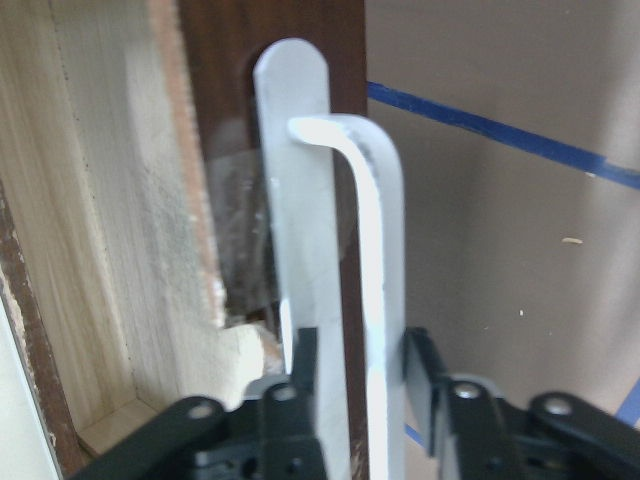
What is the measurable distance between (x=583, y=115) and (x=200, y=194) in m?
0.19

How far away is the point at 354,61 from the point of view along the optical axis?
0.14 meters

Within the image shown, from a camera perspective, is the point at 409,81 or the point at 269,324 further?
the point at 409,81

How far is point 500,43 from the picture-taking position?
23.7cm

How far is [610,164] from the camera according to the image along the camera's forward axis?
0.720ft

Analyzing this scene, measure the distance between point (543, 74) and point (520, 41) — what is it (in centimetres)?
2.0

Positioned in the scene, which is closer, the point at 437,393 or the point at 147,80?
the point at 437,393

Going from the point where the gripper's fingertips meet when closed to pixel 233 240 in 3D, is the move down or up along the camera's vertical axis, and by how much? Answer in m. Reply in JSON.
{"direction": "up", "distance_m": 0.038}

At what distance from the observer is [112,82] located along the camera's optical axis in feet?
0.85

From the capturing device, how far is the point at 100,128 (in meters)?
0.28

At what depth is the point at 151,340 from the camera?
33.0 centimetres

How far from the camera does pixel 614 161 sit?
218 millimetres

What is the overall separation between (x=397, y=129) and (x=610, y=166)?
0.12 meters

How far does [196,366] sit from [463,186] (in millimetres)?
199

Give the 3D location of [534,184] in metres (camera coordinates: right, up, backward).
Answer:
(0.109, 0.028, -0.246)

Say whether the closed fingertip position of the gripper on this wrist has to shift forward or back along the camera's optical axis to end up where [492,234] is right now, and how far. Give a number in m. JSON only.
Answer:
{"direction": "forward", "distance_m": 0.111}

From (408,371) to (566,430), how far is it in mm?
54

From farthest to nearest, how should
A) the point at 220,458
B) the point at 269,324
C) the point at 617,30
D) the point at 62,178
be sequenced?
the point at 62,178 → the point at 617,30 → the point at 269,324 → the point at 220,458

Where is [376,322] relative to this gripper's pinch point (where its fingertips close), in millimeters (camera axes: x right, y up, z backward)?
(3, 13, 18)

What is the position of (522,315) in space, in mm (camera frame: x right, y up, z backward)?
(113, -45, -273)

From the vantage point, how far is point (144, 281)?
1.009ft

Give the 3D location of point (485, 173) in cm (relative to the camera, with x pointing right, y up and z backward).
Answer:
(8.8, 3.6, -26.2)

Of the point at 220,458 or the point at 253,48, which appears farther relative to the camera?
the point at 253,48

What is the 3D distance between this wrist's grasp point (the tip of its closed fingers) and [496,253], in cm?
14.5

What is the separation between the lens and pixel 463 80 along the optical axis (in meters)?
0.26

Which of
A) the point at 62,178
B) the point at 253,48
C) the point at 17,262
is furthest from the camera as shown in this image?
the point at 62,178

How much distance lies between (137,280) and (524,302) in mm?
245
